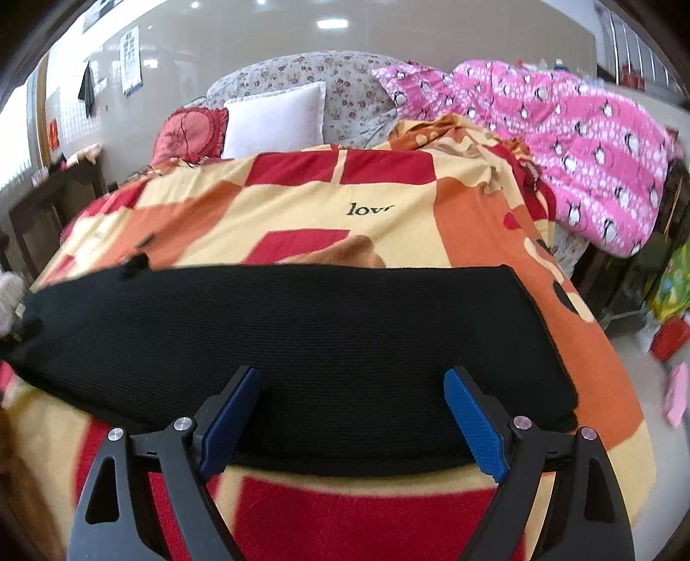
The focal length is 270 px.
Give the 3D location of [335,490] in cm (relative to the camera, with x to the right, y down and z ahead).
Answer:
(-0.6, 8.3, 9.2)

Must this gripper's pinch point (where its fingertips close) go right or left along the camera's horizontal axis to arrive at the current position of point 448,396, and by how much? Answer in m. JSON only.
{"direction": "right", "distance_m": 0.041}

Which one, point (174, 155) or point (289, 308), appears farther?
point (174, 155)

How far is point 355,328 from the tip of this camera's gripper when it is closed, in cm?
2.1

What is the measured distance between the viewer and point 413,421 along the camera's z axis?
101 millimetres

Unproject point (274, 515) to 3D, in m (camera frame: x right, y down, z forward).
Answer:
(-0.032, 0.093, 0.081)

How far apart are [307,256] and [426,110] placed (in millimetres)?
896

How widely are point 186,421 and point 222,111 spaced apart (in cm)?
107.9

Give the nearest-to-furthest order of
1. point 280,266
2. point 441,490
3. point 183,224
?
point 441,490 → point 280,266 → point 183,224

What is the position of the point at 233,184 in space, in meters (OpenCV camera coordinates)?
(-0.158, -0.153, 0.313)

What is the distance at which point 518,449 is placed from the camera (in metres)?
0.06

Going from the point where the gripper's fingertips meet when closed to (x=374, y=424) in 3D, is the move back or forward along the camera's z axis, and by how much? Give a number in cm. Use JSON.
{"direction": "back", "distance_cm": 2.9}

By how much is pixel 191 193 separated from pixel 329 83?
0.80m

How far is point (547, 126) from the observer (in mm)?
502

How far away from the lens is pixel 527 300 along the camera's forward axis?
14.0 cm

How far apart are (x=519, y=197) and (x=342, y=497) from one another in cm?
44.4

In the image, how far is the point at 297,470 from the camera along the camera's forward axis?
9.5cm

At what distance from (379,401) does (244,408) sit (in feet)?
0.18

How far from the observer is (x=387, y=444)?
95 mm

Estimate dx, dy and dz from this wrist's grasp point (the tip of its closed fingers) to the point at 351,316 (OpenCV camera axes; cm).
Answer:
(0.0, -2.7, 0.8)

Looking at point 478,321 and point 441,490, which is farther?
point 478,321

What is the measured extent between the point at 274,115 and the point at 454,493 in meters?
0.98

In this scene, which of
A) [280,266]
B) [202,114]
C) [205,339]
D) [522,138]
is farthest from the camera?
[202,114]

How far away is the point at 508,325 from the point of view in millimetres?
129

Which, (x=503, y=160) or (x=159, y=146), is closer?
(x=503, y=160)

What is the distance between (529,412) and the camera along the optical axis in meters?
0.09

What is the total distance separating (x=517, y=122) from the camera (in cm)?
63.6
